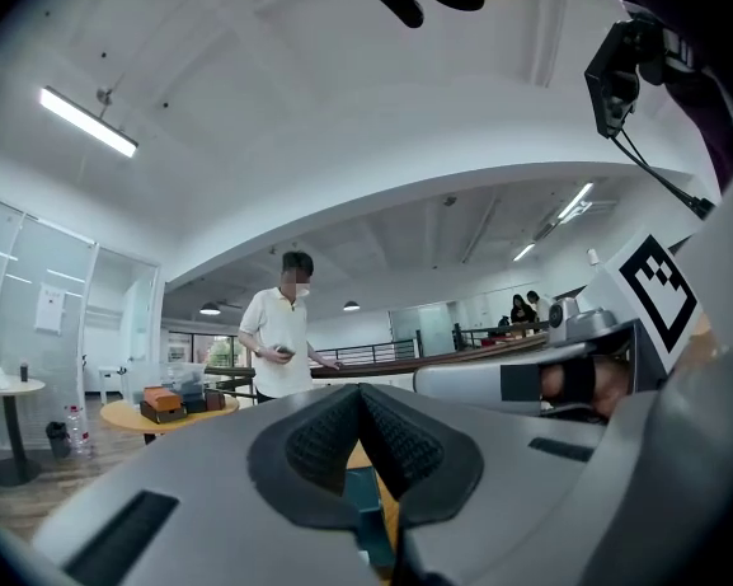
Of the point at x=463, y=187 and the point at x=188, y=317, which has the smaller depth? the point at x=463, y=187
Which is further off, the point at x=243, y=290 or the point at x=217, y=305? the point at x=243, y=290
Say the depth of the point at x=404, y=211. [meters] approx. 3.92 meters
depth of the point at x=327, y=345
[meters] approx. 6.68 meters
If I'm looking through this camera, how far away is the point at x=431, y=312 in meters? approx. 6.73 meters
